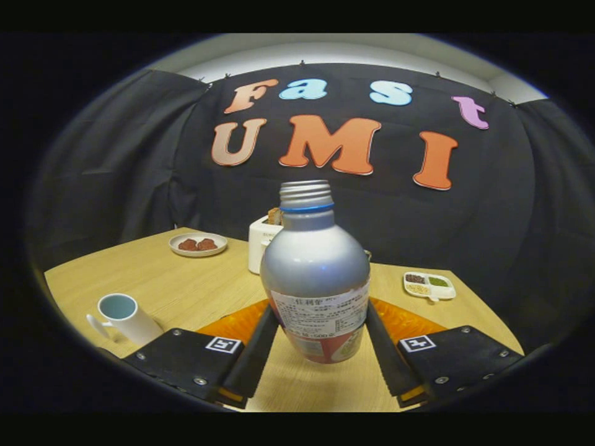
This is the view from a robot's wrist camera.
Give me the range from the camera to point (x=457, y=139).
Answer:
Close to 0.572 metres.
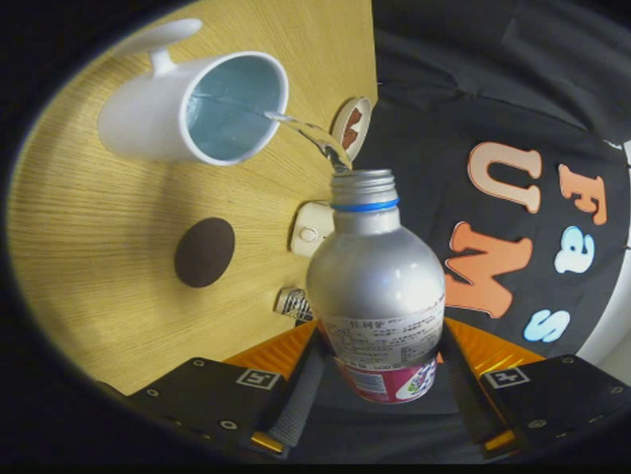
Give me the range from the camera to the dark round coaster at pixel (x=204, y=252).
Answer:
Close to 0.272 metres.
